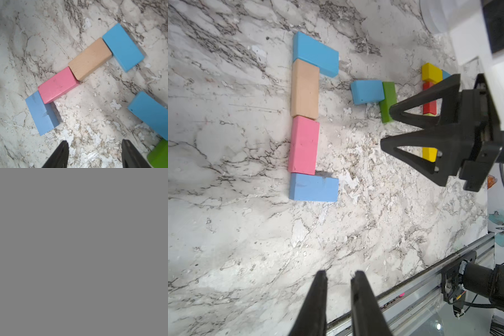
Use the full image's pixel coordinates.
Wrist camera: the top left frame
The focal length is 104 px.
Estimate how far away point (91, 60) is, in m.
0.148
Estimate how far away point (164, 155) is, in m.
0.125
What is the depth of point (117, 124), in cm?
15.2
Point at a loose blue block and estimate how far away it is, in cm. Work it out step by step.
Location: (153, 115)
Edge pixels: (147, 124), (162, 105)
Size in the image = sqrt((162 - 147)^2 + (124 - 105)^2) = 24 px
Physical size: about 2.8 cm
Distance = focal length * physical size / size in the image = 104 * 2.8 / 24 = 12.1 cm
